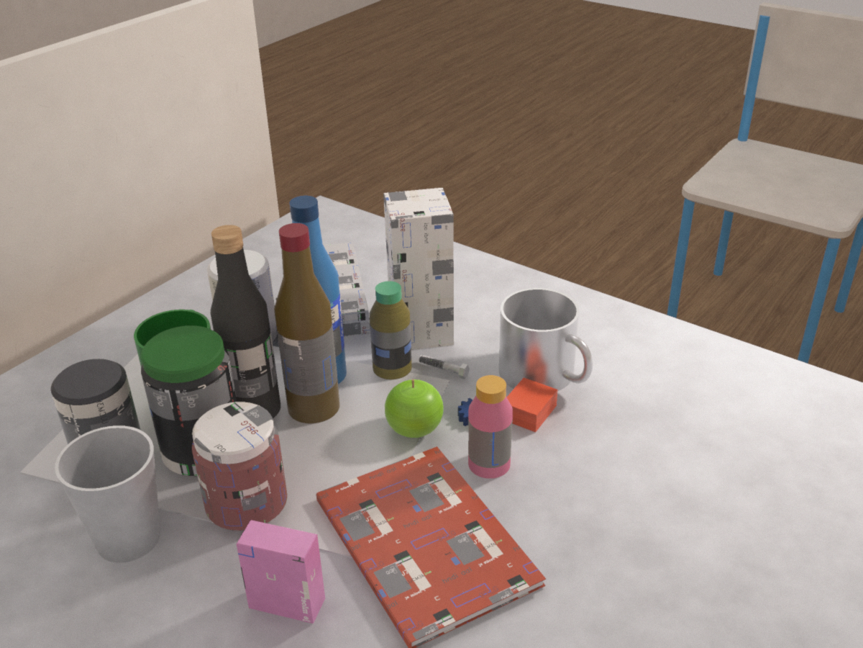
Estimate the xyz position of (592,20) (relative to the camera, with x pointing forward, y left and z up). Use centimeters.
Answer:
(522.1, -89.9, 169.5)

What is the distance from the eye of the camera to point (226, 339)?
0.986 m

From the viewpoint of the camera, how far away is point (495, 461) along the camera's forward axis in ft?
3.163

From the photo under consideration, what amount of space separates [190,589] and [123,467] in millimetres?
139

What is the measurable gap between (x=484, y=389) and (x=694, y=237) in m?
2.450

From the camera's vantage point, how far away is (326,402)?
1.043 m

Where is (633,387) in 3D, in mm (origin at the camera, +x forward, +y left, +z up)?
(1099, -237, -74)

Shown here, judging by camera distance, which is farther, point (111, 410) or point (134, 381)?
point (134, 381)

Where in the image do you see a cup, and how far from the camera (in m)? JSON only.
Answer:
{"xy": [121, 505], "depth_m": 0.842}

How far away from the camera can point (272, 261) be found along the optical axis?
1.352 metres

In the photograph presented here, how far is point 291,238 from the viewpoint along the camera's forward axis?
0.934 metres

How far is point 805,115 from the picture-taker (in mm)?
4055

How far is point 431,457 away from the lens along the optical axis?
988 mm

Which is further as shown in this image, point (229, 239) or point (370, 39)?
point (370, 39)

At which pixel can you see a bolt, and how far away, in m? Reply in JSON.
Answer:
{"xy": [446, 366], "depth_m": 1.120}

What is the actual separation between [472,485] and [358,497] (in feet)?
0.394

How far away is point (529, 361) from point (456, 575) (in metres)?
0.295

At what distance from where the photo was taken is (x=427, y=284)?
1.115m
